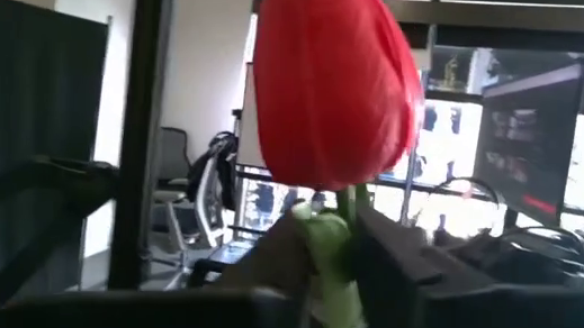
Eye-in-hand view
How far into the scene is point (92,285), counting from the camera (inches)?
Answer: approximately 102.7 in
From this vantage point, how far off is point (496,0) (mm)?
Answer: approximately 3156 mm
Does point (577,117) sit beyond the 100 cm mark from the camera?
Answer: nope
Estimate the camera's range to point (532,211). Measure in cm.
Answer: approximately 75.0 cm
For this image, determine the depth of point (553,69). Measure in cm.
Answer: approximately 72.1 cm
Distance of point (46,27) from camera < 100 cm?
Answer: nope
